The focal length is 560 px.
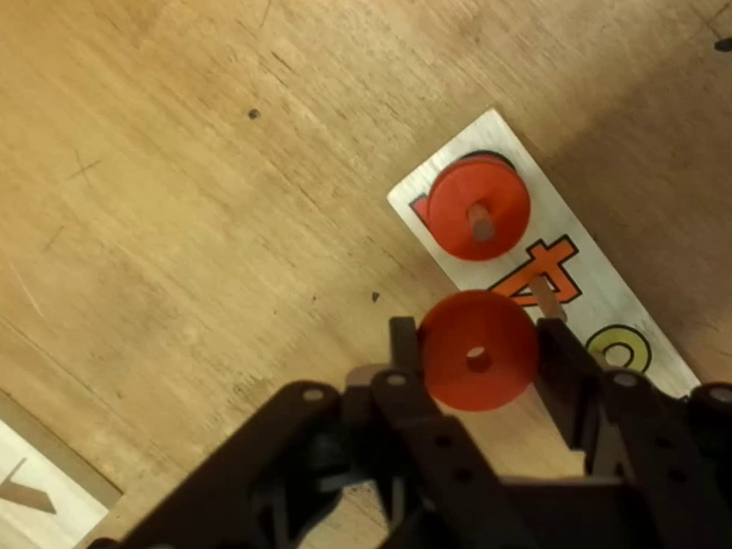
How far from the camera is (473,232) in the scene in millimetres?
206

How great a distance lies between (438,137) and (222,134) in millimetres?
91

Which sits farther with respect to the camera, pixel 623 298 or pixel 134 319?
pixel 134 319

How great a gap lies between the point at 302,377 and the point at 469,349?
0.126m

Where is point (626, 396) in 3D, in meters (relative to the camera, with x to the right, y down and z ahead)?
(0.055, 0.026, 0.117)

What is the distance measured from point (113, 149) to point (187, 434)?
5.65 inches

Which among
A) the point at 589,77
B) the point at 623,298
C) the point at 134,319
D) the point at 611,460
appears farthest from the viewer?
the point at 134,319

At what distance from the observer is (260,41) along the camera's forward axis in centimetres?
22.5

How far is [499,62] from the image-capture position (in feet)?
0.702

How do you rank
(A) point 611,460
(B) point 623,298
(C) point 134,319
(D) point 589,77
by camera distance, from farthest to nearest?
(C) point 134,319
(B) point 623,298
(D) point 589,77
(A) point 611,460

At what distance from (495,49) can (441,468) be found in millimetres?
174

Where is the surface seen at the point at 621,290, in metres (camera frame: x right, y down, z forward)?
(0.106, 0.006, 0.230)

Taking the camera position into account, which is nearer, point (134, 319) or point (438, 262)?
point (438, 262)

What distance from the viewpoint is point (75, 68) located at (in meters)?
0.240

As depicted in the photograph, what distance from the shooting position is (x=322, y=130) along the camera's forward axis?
0.232m

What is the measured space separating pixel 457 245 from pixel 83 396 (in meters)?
0.209

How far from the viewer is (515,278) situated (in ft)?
0.772

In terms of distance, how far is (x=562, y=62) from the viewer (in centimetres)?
21.1

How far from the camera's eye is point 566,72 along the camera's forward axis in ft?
0.693

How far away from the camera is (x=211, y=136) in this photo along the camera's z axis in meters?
0.240

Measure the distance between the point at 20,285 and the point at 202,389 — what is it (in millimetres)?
101

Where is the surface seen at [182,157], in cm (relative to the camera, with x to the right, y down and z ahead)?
(-7.9, -5.1, 24.4)
